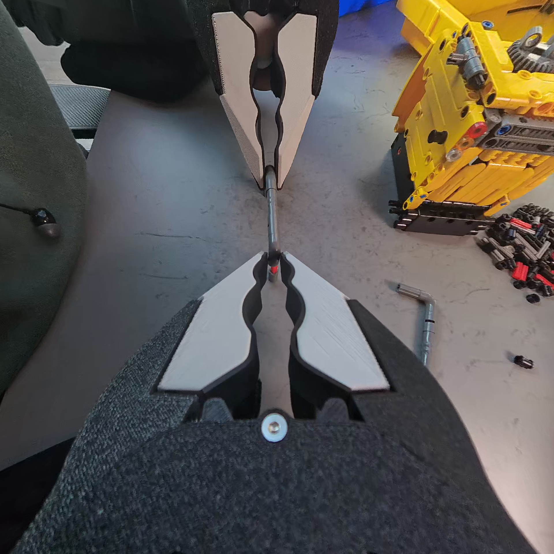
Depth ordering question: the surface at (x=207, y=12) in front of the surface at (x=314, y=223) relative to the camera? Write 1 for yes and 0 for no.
1
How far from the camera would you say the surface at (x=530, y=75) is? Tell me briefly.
About 5.0 inches from the camera.
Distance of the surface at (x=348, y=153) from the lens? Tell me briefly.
9.6 inches from the camera.
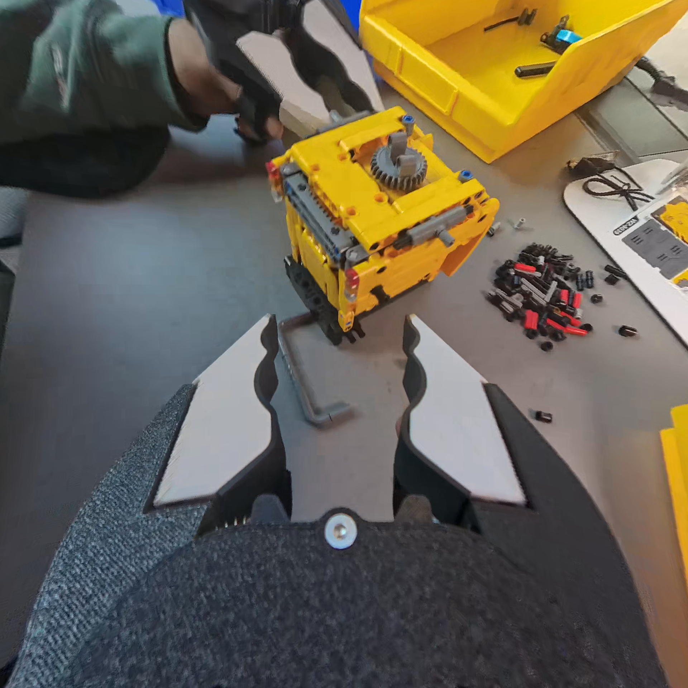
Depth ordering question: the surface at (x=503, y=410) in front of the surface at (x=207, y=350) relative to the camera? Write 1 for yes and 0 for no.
1
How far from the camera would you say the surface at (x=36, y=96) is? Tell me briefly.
About 8.6 inches from the camera.
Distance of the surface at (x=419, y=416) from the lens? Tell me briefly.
3.1 inches from the camera.
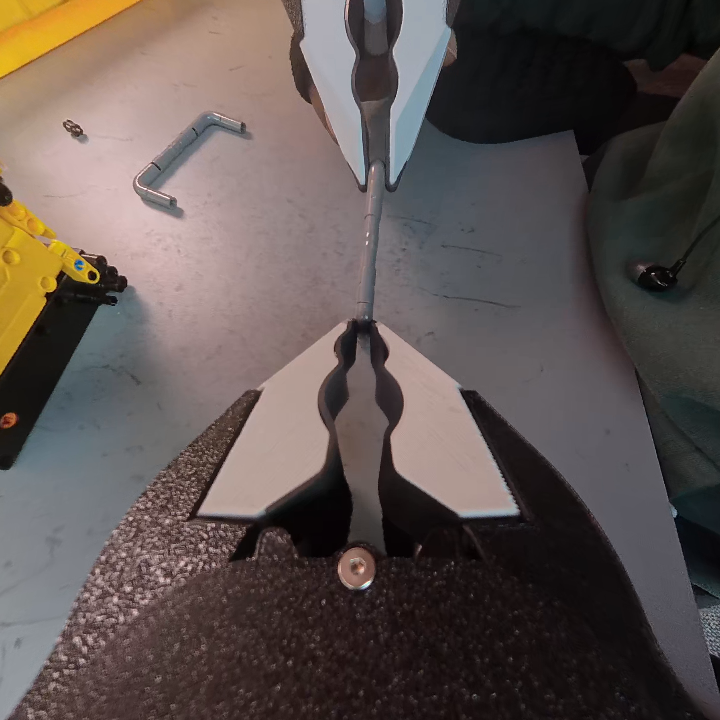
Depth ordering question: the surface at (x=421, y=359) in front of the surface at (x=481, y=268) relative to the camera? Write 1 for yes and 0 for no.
1
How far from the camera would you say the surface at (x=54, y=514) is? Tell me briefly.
About 5.5 inches from the camera.
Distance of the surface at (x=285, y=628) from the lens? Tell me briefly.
1.8 inches from the camera.
